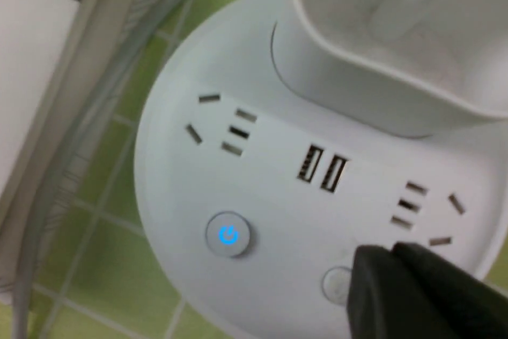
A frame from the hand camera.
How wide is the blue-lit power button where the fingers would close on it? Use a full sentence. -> The real-world width of the blue-lit power button is close to 1.5 centimeters.
